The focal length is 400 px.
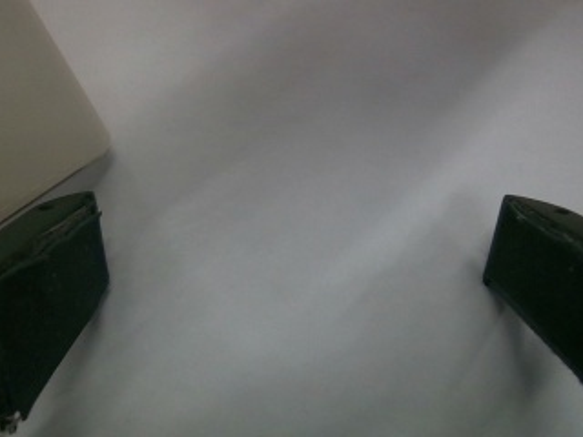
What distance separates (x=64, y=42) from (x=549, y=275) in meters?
0.141

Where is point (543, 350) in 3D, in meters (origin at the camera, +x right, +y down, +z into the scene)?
(0.053, 0.028, 0.086)

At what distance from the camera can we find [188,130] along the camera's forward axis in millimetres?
111

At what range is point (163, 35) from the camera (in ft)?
0.406

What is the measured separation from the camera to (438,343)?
9.4cm

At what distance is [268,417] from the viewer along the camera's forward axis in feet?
0.277

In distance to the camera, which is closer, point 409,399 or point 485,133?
point 409,399

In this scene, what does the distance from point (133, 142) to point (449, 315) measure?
9.3 cm

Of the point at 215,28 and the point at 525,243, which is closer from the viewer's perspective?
the point at 525,243

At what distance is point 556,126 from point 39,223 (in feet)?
0.454

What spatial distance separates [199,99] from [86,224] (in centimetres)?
5.5

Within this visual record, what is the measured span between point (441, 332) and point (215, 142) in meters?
0.075

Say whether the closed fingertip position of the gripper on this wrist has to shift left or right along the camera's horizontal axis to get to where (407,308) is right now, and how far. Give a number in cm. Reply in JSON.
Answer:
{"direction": "right", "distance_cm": 2.4}

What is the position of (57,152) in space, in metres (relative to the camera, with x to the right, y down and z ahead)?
(-0.056, -0.016, 0.090)

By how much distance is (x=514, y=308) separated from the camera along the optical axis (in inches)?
3.20

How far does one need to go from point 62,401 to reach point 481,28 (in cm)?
16.2

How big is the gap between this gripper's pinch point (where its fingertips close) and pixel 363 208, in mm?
17

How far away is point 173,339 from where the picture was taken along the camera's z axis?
88 mm

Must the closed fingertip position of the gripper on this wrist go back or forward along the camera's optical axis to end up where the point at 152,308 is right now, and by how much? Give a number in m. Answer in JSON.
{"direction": "back", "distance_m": 0.021}

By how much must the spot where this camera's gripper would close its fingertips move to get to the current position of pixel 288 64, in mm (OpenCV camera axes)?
(-5, -50, 11)

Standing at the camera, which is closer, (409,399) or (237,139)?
(409,399)

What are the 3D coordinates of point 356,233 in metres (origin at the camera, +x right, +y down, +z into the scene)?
(0.016, 0.004, 0.103)

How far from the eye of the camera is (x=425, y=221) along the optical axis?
10.6cm

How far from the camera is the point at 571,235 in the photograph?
68mm

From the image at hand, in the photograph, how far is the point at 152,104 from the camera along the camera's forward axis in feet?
0.370
